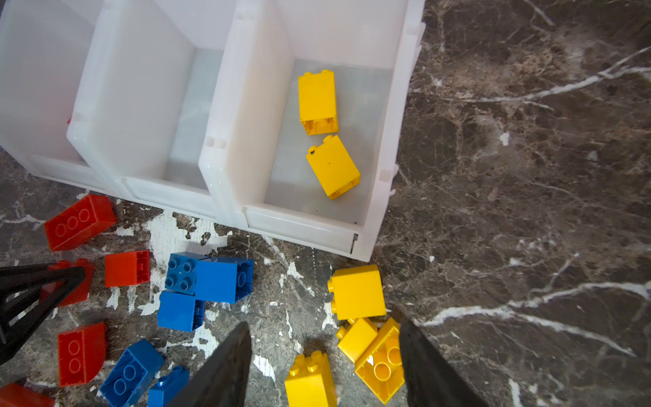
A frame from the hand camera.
<question>Loading items starting from the right side of the image, is the yellow brick at <317, 103> loaded before or after the square blue lego at <181, 308>?</question>
<answer>before</answer>
<question>Someone sees this photo directly on a screen. Which half, left or right, should they look at to find the square blue lego at <181, 308>?</question>
<answer>left</answer>
